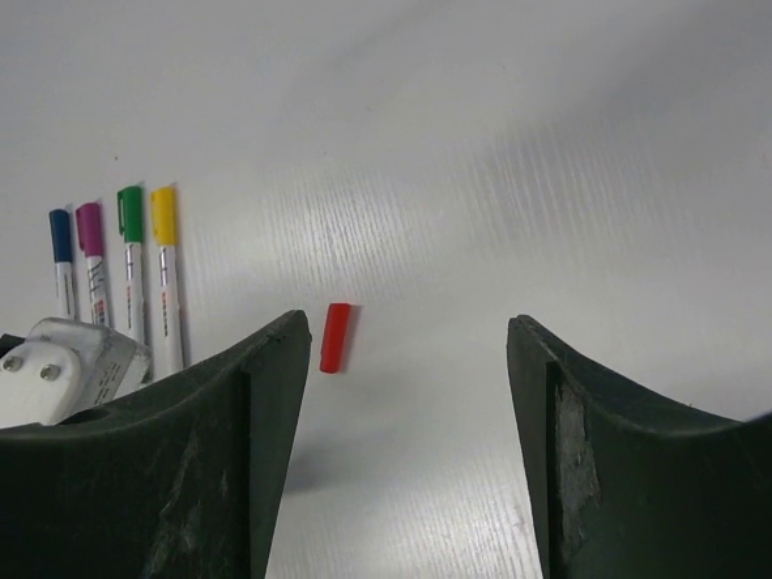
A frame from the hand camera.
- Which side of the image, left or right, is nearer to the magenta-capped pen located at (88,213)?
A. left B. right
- A
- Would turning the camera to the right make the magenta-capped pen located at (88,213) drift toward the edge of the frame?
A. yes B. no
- A
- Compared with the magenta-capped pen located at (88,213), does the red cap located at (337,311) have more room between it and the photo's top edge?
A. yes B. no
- A
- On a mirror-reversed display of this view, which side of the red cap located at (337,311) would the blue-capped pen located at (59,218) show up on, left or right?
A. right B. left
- A
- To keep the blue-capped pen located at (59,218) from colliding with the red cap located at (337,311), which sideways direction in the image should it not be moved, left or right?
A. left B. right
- B
